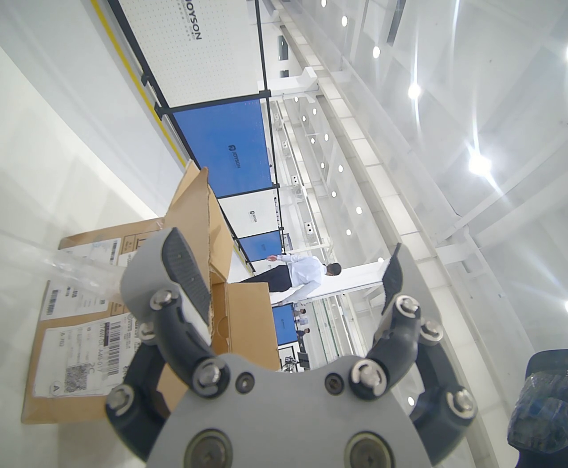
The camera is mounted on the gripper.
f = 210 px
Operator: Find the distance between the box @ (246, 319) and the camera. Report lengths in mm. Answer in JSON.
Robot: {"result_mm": 538}
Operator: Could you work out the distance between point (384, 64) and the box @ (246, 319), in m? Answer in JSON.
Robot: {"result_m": 6.934}
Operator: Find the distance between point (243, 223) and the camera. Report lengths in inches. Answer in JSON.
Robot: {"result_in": 162.9}
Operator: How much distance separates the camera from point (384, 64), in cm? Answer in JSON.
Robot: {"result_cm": 515.7}
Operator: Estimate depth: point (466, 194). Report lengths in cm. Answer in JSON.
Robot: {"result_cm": 403.3}
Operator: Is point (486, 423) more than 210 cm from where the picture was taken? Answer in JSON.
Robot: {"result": true}
